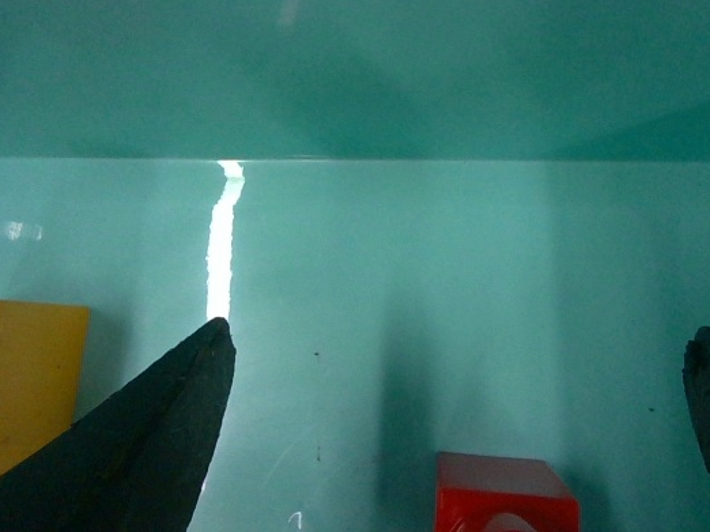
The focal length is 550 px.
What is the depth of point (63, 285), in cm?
16.8
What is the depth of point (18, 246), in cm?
17.2
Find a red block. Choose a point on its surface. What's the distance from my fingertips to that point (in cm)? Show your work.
Where the fingertips would meet: pixel (456, 343), depth ≈ 10.1 cm
Red block: pixel (506, 493), depth ≈ 11.5 cm
Forward = object depth - fingertip depth = 11.5 - 10.1 = 1.4 cm
Right of the fingertips ≈ 1.2 cm
Down from the fingertips ≈ 3.5 cm
Total distance = √(forward² + right² + down²) = √(1.4² + 1.2² + 3.5²) = 4.0 cm
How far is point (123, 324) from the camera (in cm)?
16.4
